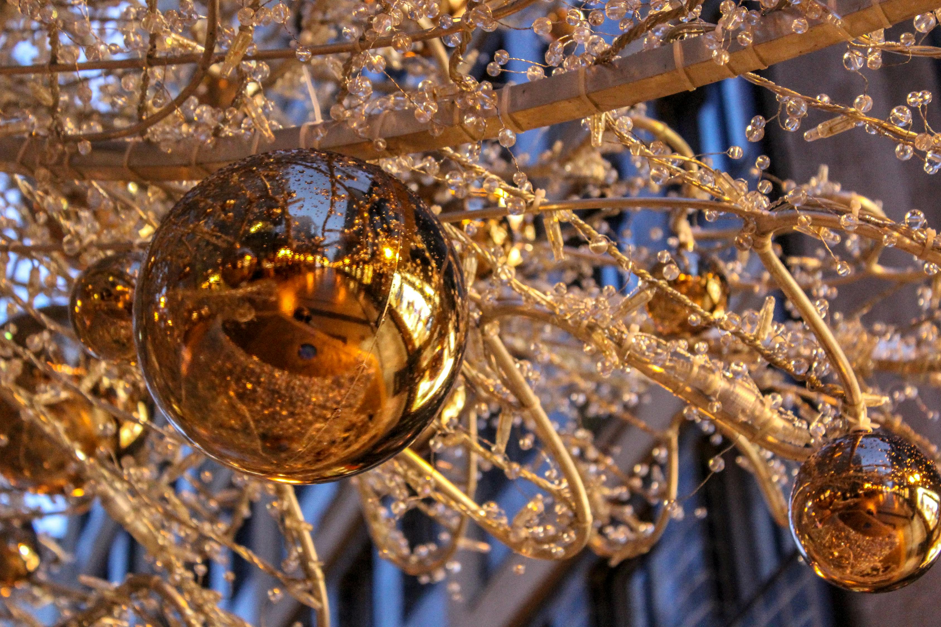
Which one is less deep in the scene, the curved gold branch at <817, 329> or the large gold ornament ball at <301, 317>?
the large gold ornament ball
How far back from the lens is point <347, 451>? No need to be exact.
around 92 cm
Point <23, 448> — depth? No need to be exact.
around 162 cm
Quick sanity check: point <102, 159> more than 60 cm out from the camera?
yep
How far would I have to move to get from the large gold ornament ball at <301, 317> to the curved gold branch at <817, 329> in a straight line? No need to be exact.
around 40 cm
